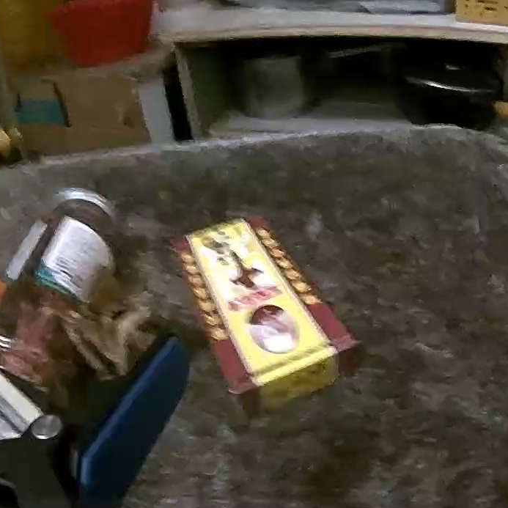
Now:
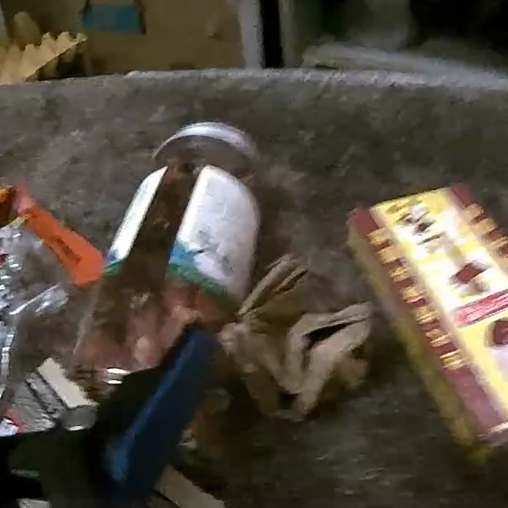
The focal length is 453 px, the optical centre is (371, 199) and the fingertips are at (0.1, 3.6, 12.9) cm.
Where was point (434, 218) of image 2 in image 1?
[232, 240]
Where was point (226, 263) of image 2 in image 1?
[78, 279]
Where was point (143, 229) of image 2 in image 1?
[29, 262]
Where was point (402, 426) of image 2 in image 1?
[194, 390]
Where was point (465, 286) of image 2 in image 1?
[242, 286]
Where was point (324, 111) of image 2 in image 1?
[184, 173]
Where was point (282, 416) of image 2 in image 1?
[109, 378]
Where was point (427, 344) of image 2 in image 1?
[208, 327]
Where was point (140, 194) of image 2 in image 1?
[27, 240]
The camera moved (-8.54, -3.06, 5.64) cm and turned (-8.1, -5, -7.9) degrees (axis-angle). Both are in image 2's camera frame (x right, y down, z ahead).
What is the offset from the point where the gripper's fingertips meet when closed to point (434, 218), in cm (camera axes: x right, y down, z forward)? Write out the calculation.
Same point in image 1: (232, 240)
Lens distortion: small
With the camera's turn undone = (232, 240) rotated by (8.1, 5, 7.9) degrees = (274, 159)
Shift in x = 274 - 434 = -160 px
Pixels from centre = 274 - 371 = -97 px
Depth = (focal length * move right - pixels from centre * move ahead) / shift = (453 * (-8.54) - (-97) * 5.64) / (-160) = (-3868.62 - (-547.08)) / (-160) = -3321.54 / (-160) = 20.8 cm
Right of the camera = (x - centre x) * depth / focal length = (434 - 371) * 20.8 / 453 = 2.9 cm
Down from the camera = (y - centre y) * depth / focal length = (218 - 199) * 20.8 / 453 = 0.9 cm
From the fingertips = (right, down, depth) - fingertips = (2.9, 0.9, 20.8) - (0.1, 3.6, 12.9) = (2.8, -2.7, 7.9) cm
Would the fingertips close on that exact spot? no
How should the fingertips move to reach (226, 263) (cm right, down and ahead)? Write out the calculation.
Same point in image 1: (78, 279)
Lens distortion: too large to triangulate
Estimated depth: about 15.7 cm
Right of the camera: about -5.3 cm
Down from the camera: about 2.3 cm
From the fingertips = (right, down, depth) - fingertips = (-5.3, 2.3, 15.7) - (0.1, 3.6, 12.9) = (-5.4, -1.3, 2.8) cm
Would the fingertips close on that exact spot? no
